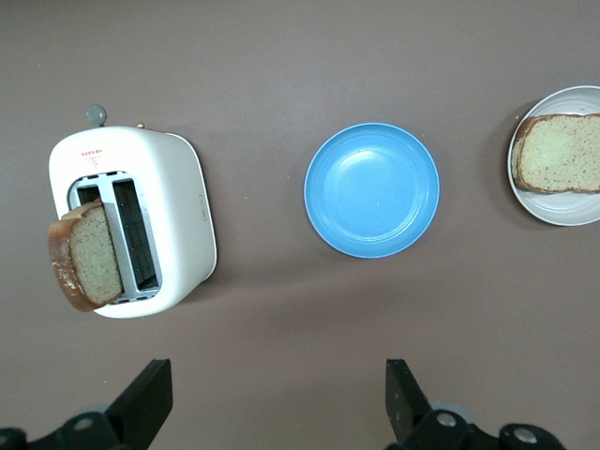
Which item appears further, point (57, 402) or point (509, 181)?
point (57, 402)

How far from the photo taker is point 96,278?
37.8 cm

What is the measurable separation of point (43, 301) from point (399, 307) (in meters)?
0.59

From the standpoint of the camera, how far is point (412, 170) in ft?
1.78

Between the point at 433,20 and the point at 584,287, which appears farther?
the point at 584,287

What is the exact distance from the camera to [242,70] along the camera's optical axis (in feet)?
1.75

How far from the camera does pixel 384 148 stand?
540 millimetres

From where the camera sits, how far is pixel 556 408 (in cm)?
60.7

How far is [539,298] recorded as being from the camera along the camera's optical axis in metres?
0.58

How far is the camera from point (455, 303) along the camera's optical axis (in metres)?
0.58

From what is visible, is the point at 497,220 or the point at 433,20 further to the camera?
the point at 497,220

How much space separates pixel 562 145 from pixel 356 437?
1.858 feet

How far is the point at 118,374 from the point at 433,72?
70.4cm

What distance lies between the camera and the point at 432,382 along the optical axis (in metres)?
0.60

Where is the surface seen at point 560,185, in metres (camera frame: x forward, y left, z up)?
(0.525, -0.375, 0.064)

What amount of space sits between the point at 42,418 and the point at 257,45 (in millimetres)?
727

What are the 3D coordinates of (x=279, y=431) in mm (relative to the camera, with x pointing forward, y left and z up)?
(628, 40, -353)

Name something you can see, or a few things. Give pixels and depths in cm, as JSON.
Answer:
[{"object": "toaster", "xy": [178, 216], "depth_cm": 43.3}]
